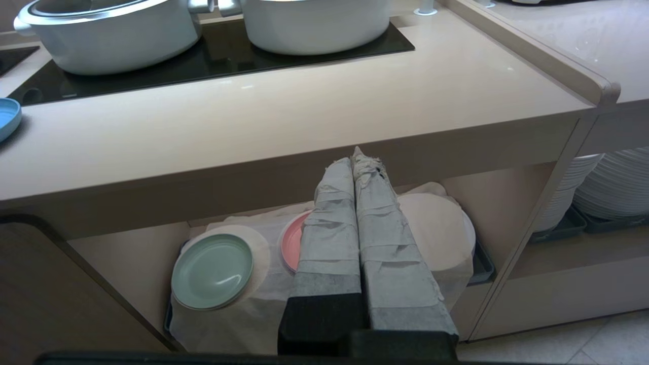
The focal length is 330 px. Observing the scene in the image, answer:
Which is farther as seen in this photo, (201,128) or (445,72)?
(445,72)

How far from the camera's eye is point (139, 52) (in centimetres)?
63.1

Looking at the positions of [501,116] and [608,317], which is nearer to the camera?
[501,116]

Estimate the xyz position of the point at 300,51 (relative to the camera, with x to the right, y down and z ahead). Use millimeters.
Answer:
(-49, -259, 624)

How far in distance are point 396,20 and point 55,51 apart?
71.9 cm

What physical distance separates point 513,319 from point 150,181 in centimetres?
106.5

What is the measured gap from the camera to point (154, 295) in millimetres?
724

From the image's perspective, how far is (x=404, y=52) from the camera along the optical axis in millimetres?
624

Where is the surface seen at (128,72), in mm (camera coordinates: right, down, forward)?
(-403, -233, 658)

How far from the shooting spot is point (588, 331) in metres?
1.06

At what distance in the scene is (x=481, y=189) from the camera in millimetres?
778

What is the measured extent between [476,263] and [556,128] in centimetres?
42.7

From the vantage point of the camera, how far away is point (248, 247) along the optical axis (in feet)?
2.60

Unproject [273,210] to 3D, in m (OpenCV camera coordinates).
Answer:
(-0.151, 0.071, 0.940)

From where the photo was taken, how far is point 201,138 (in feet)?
1.52

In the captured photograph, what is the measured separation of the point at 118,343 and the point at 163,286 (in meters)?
0.14

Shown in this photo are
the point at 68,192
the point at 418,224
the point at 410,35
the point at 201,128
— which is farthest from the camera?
the point at 418,224

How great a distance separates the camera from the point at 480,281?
0.79 meters

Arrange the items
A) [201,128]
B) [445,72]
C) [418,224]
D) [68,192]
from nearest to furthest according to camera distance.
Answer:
[68,192], [201,128], [445,72], [418,224]

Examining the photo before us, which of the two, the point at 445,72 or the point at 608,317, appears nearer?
the point at 445,72

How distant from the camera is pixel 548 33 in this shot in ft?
2.11

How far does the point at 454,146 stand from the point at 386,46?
0.30m

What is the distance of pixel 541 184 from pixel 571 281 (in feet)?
1.55
